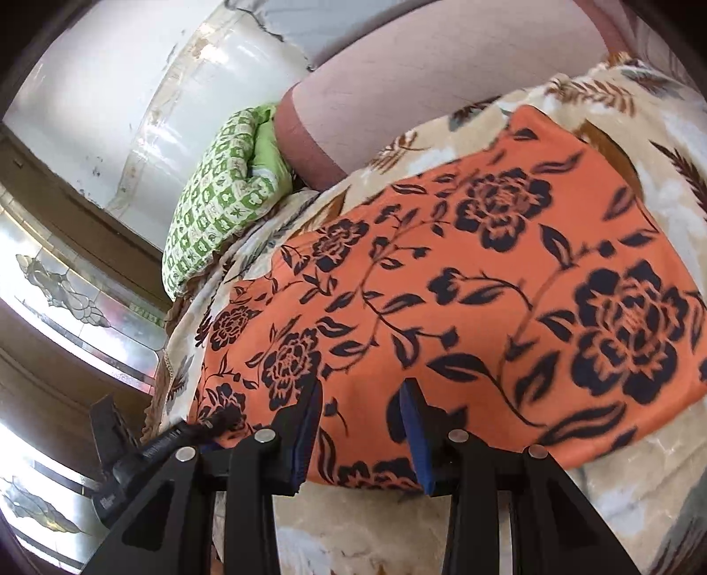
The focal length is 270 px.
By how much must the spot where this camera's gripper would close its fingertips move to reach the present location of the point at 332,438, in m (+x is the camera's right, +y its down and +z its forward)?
(-0.018, 0.044, 0.029)

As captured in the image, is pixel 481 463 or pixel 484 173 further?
pixel 484 173

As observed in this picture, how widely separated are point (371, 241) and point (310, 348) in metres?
0.11

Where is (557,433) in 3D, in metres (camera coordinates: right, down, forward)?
(0.088, 0.054, 0.087)

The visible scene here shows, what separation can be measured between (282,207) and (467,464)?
0.53 m

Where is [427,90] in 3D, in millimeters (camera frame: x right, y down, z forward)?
(111, -352, 319)

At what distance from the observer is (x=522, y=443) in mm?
96

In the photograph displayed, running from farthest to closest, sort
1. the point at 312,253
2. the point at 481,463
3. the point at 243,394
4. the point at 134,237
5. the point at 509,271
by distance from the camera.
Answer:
the point at 134,237, the point at 312,253, the point at 243,394, the point at 509,271, the point at 481,463

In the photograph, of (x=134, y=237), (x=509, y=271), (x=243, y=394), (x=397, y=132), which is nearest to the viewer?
(x=509, y=271)

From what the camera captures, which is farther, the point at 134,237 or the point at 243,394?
the point at 134,237

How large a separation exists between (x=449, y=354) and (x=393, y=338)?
4.1 centimetres

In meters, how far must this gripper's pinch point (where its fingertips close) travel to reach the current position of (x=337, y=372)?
0.06

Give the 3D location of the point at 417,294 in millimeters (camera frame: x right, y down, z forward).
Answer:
(39, -11, 179)

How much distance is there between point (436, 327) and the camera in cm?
16.0

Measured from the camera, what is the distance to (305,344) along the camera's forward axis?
0.733ft

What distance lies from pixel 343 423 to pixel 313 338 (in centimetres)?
8.2

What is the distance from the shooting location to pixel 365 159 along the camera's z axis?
0.43m

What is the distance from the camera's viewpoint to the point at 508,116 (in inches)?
9.12

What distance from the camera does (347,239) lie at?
0.848 feet

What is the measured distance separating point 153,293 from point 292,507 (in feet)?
3.73

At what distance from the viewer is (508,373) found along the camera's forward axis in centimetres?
11.8

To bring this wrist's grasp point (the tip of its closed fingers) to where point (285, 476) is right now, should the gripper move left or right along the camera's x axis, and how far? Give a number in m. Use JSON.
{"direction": "left", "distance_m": 0.022}

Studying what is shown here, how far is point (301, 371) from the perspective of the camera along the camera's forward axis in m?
0.21

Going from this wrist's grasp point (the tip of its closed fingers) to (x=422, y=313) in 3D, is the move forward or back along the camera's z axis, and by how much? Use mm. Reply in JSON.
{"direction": "forward", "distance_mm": 41}

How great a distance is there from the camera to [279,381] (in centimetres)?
22.1

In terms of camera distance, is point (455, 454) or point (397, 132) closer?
point (455, 454)

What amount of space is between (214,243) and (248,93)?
1.559 feet
